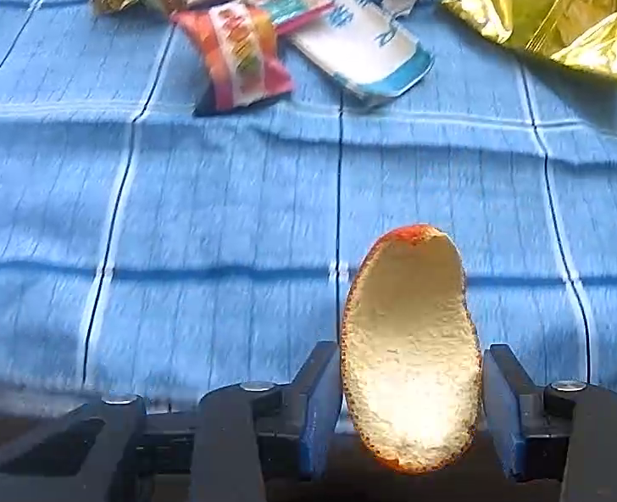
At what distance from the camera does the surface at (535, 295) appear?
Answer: 27.4 centimeters.
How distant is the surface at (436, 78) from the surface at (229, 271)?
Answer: 17.2 centimeters.
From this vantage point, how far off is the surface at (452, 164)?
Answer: 31.6 centimeters.
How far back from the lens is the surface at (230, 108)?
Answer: 33.4 centimeters.
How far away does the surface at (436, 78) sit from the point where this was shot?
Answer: 35.6 centimeters.
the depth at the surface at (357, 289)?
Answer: 16.2 centimeters.
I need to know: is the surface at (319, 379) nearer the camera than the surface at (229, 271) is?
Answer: Yes.
